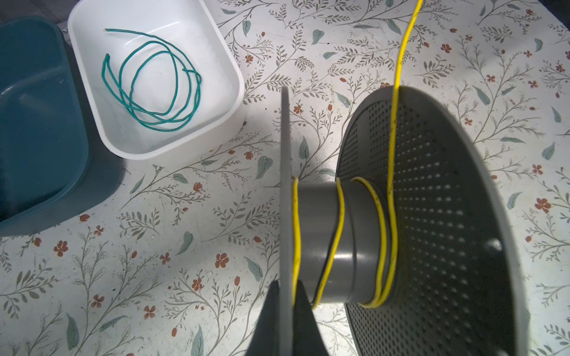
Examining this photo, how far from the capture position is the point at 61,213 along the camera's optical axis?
21.9 cm

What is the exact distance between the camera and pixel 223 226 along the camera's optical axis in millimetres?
252

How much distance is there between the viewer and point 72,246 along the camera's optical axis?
24.5cm

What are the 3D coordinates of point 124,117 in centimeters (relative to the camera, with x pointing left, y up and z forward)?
(20.6, 7.3, 25.6)

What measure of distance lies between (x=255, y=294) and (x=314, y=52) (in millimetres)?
337

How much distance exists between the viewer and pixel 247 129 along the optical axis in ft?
0.940

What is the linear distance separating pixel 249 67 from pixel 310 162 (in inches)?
6.79

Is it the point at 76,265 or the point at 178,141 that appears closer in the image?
the point at 178,141

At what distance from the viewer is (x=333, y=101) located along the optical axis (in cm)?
29.8

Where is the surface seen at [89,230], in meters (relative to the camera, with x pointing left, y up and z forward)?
(0.245, -0.061, 0.250)

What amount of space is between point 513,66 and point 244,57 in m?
0.424

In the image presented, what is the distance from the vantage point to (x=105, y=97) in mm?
239

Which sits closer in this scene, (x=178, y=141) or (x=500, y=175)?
(x=178, y=141)

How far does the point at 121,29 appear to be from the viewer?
0.278 meters

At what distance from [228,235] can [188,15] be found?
0.322 m

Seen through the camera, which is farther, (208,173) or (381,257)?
(208,173)

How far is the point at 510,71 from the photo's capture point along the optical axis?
31.3 cm

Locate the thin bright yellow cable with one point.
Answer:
(342,216)
